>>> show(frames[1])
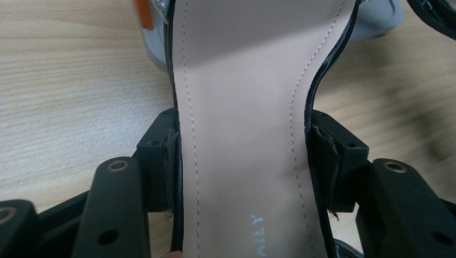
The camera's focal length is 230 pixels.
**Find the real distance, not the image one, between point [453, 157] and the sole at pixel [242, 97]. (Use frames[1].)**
Roughly 24.8 cm.

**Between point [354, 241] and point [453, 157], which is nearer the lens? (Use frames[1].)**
Point [354, 241].

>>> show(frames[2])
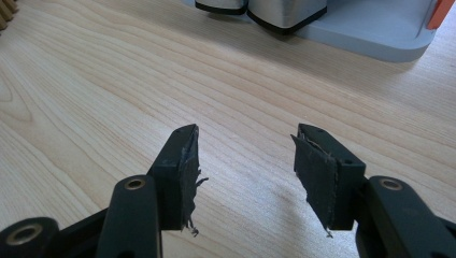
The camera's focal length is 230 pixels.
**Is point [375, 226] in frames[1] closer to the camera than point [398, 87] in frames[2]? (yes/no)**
Yes.

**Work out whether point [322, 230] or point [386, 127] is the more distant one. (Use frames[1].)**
Point [386, 127].

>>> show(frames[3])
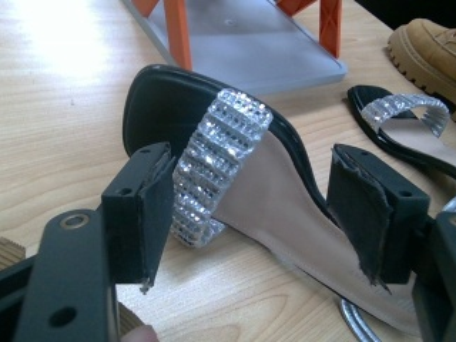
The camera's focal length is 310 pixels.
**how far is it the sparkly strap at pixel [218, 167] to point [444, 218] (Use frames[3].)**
Roughly 10.3 cm.

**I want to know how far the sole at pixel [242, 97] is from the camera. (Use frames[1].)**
Roughly 8.8 cm.

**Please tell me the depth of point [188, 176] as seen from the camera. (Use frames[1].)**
Roughly 8.4 cm.

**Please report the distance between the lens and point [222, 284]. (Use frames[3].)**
Roughly 19.6 cm.

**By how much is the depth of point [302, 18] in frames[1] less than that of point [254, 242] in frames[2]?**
3.8 cm.

